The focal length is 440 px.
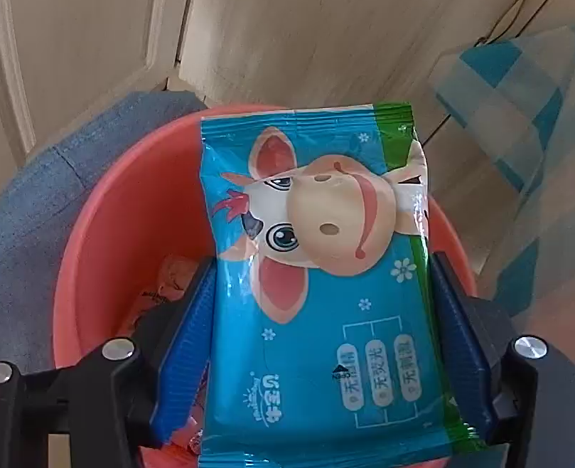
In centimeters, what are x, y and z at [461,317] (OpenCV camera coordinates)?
(3.8, 2.0, 9.1)

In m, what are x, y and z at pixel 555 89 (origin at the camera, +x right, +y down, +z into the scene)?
(0.279, -0.140, 0.373)

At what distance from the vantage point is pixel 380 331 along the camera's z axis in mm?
109

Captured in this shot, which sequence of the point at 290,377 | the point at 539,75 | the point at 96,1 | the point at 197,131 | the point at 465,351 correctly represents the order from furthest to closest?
1. the point at 96,1
2. the point at 539,75
3. the point at 197,131
4. the point at 290,377
5. the point at 465,351

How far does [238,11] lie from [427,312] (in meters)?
0.579

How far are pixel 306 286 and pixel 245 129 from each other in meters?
0.061

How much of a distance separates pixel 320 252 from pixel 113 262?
145 mm

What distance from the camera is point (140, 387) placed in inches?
3.17

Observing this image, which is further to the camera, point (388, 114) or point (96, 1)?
point (96, 1)

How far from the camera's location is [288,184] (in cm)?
13.3

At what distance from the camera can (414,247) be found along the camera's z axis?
119 millimetres

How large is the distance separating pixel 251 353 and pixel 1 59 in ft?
1.360

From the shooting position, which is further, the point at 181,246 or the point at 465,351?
the point at 181,246

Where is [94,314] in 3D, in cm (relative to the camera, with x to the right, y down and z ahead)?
(-8.8, 4.0, 18.5)

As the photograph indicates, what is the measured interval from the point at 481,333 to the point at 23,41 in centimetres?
46.3

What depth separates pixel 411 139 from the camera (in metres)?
0.142

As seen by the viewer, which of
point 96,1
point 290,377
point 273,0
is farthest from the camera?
point 273,0

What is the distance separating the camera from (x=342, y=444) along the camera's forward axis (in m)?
0.098

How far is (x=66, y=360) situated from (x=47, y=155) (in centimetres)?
11.7

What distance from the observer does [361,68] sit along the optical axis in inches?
21.38

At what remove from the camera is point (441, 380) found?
0.333 ft

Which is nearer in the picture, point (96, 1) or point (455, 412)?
point (455, 412)

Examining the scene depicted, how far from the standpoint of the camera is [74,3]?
0.385 m
